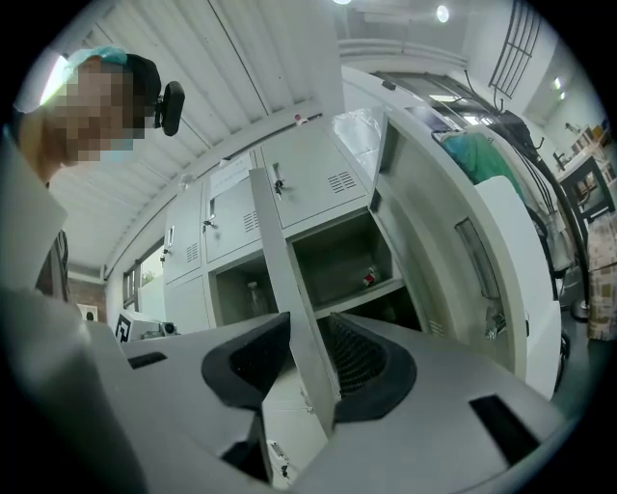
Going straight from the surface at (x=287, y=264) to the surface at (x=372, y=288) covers 17 in.
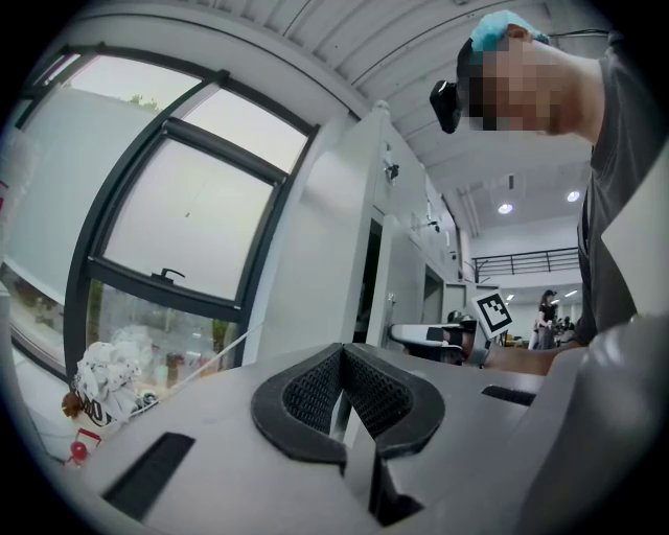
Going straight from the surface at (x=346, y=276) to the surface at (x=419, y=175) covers 23 in.
